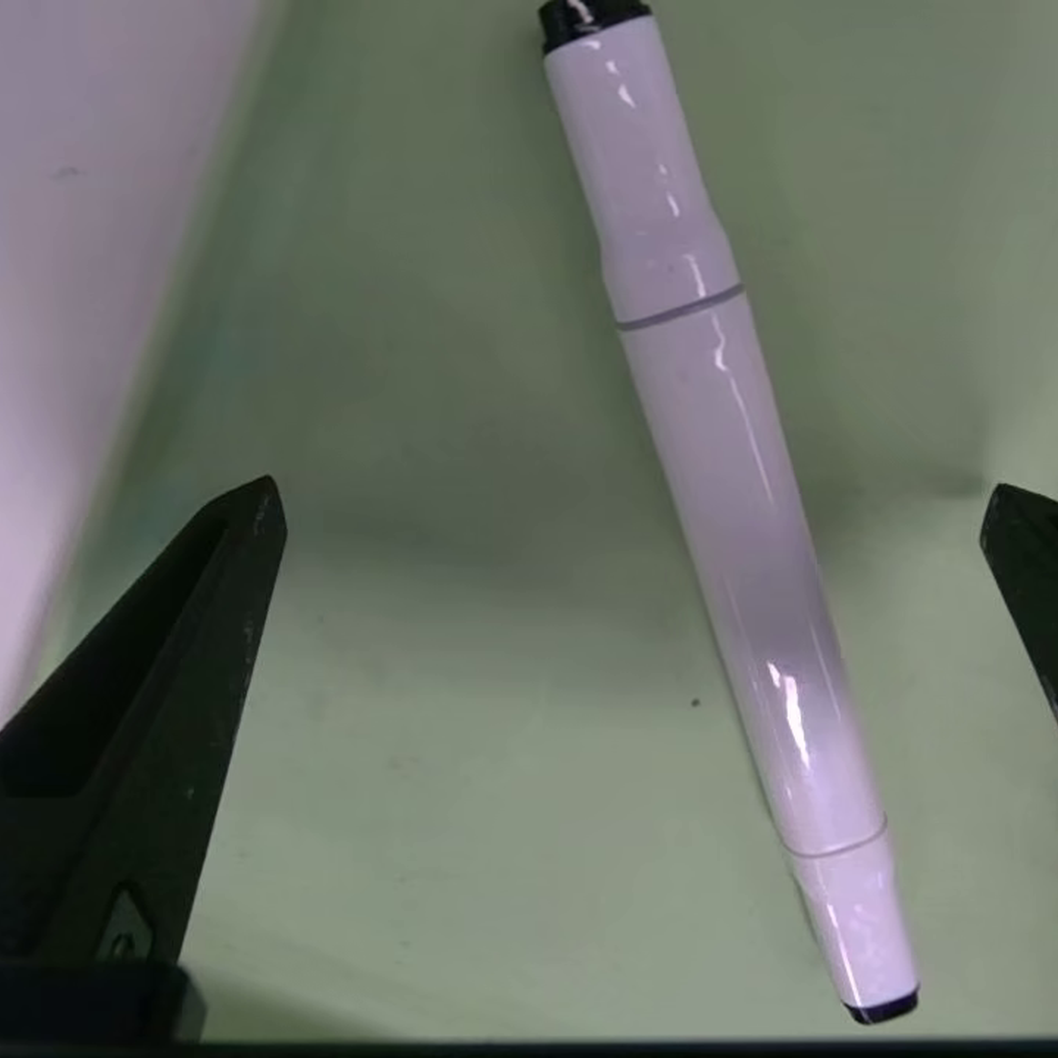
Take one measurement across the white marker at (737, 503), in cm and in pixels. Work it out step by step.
Actual span ≈ 1.6 cm
Opposite edges: (680, 521), (798, 486)
Span in pixels = √((798 - 680)² + (521 - 486)²) = 123 px
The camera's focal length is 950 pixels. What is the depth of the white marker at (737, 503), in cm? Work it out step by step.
Depth = focal length × actual span / span in pixels = 950 × 1.6 / 123 = 12.4 cm
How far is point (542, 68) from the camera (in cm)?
11.8
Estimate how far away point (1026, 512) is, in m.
0.110
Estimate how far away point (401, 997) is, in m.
0.161
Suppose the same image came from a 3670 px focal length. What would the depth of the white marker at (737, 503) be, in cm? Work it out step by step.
Depth = focal length × actual span / span in pixels = 3670 × 1.6 / 123 = 47.7 cm
